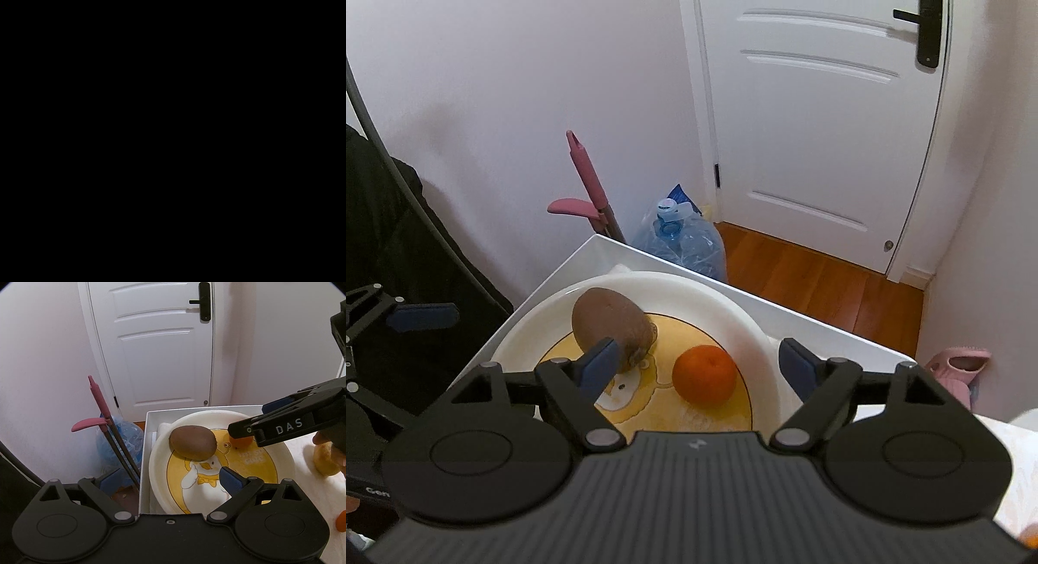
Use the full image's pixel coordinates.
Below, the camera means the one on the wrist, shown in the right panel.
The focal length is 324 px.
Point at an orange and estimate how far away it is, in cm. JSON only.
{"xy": [704, 375], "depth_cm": 17.6}
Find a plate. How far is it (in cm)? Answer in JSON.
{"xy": [736, 310], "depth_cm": 20.5}
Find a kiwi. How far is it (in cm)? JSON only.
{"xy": [610, 325], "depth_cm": 20.0}
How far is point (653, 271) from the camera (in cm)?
23.5
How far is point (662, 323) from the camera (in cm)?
23.6
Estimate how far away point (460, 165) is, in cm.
49.3
